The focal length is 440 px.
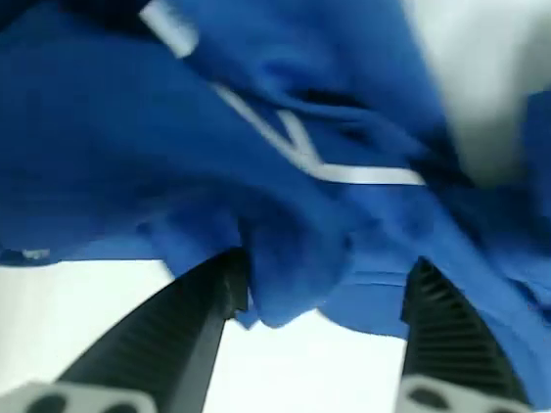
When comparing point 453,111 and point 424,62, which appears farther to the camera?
point 453,111

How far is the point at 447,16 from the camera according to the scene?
5.97 inches

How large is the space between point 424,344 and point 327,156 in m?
0.063

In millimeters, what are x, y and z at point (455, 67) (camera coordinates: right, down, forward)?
(64, -50, 158)

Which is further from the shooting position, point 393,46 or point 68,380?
point 393,46

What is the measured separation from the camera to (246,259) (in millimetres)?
137

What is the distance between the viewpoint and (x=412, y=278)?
0.389ft

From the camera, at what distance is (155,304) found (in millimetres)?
108

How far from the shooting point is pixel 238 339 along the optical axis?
7.88 inches

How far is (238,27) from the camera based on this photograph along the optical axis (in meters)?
0.120

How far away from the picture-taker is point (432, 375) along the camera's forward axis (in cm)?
8.4

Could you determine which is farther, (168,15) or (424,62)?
(424,62)

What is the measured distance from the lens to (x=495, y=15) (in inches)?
6.01

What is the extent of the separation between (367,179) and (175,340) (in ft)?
0.243

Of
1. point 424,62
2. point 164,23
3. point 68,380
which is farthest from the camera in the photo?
point 424,62

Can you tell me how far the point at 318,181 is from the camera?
133 millimetres

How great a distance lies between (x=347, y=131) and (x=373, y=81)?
17mm

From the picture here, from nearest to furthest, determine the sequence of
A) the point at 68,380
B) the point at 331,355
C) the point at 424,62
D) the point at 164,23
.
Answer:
the point at 68,380 < the point at 164,23 < the point at 424,62 < the point at 331,355

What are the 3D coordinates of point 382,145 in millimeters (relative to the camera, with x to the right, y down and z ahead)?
(35, -20, 146)

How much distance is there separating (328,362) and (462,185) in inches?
4.08

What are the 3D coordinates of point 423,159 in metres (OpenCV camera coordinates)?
(0.050, -0.016, 0.150)

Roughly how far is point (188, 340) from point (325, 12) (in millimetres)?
94

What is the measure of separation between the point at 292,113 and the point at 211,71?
2.8 centimetres
